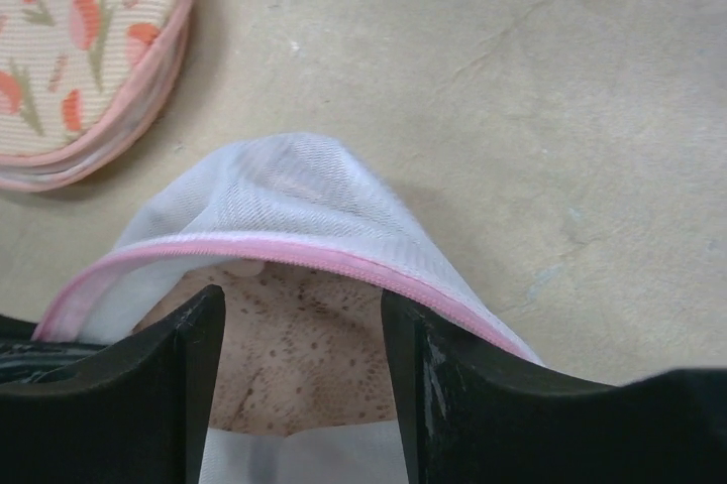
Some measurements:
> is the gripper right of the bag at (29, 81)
Yes
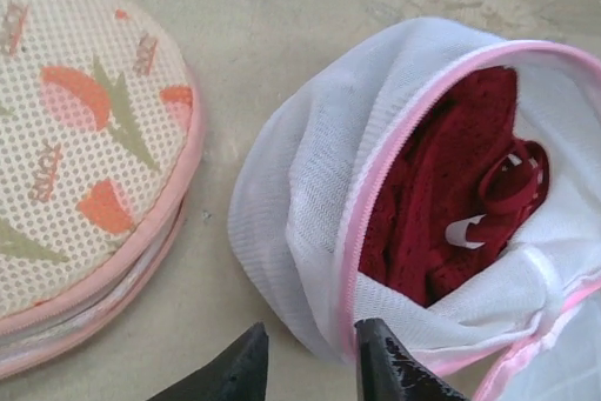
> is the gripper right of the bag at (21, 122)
Yes
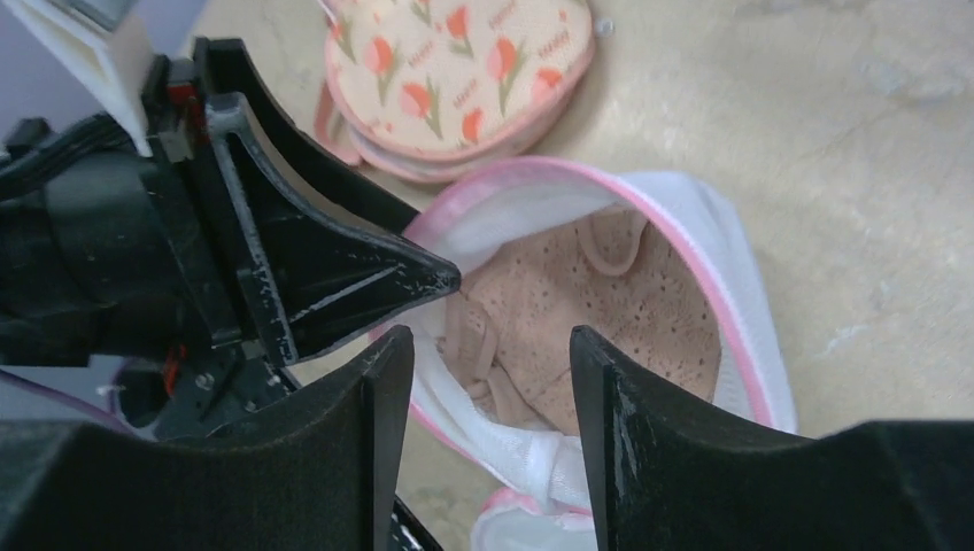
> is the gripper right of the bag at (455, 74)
Yes
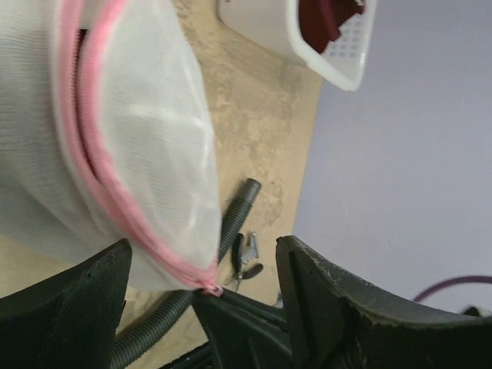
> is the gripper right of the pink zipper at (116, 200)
Yes
